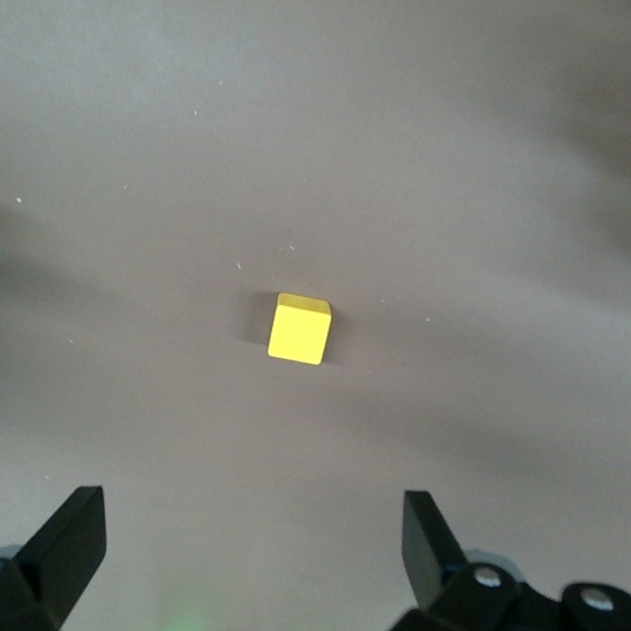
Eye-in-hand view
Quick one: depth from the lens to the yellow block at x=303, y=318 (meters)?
0.459 m.
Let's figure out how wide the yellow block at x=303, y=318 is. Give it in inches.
1.9 in.
